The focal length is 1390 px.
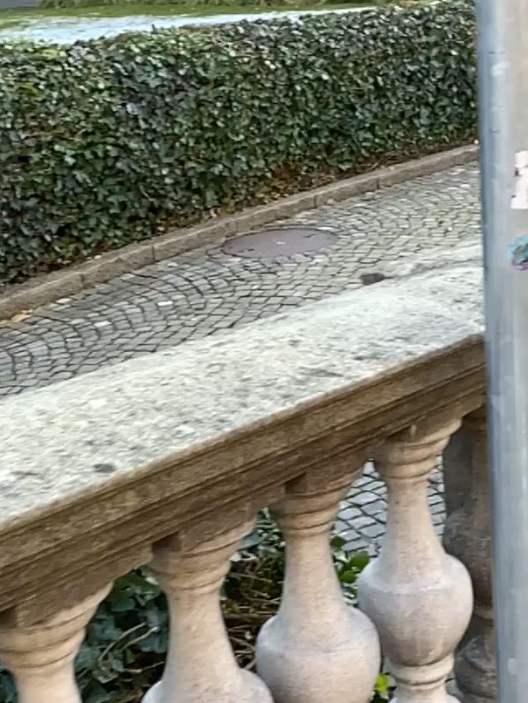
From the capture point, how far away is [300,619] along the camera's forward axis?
2120mm

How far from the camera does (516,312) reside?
1.99m

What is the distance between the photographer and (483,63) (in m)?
1.74

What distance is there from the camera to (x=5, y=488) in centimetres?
148

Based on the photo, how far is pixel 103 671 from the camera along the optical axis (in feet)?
6.44

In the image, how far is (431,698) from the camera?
2437 mm

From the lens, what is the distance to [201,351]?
194 centimetres

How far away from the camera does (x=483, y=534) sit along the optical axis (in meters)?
2.52
